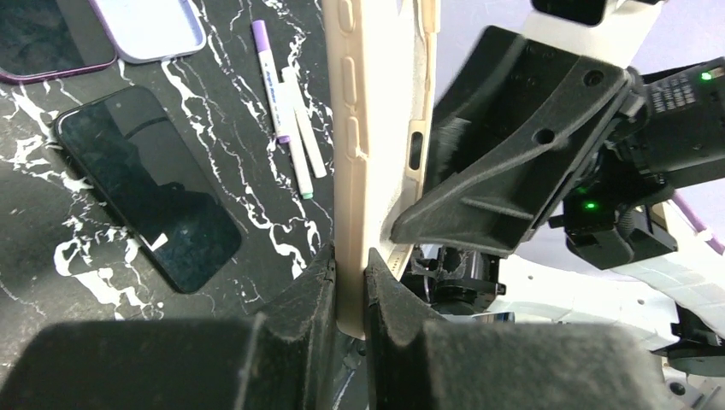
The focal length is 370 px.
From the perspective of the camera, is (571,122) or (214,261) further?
(214,261)

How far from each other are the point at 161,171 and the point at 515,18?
0.534 meters

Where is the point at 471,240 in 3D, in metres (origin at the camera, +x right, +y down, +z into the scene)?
(0.055, 0.015, 0.177)

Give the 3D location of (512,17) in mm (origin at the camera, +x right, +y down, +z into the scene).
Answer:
(234, -286, 546)

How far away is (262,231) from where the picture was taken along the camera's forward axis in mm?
348

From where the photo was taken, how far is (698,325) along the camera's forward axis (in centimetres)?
38.7

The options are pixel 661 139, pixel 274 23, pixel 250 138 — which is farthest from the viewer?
pixel 274 23

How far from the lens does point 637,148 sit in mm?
217

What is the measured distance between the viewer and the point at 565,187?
176 millimetres

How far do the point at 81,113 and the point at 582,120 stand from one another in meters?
0.280

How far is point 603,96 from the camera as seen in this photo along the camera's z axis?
5.98 inches

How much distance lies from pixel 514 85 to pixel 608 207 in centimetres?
13.3

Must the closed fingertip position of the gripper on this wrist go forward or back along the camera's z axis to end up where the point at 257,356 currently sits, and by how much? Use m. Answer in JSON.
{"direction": "back", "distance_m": 0.116}

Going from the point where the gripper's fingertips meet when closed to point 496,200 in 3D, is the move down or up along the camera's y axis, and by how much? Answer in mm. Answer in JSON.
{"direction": "up", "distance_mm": 22}

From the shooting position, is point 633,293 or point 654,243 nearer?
point 654,243

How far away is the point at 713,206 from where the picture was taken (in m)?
0.541

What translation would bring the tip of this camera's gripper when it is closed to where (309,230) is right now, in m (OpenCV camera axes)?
(-0.047, 0.006, 0.253)

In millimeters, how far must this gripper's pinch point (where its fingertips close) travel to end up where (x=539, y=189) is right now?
90

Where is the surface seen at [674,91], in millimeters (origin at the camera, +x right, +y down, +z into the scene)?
(178, -65, 204)

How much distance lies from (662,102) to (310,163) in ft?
0.995

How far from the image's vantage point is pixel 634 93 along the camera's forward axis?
6.55 inches

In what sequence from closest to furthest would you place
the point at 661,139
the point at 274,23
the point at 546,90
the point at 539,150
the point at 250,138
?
1. the point at 539,150
2. the point at 546,90
3. the point at 661,139
4. the point at 250,138
5. the point at 274,23

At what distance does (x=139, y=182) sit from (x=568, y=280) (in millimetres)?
449

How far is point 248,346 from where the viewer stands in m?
0.033

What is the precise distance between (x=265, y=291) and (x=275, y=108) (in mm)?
179

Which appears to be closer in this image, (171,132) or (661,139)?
(661,139)

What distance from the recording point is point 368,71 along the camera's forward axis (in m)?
0.094
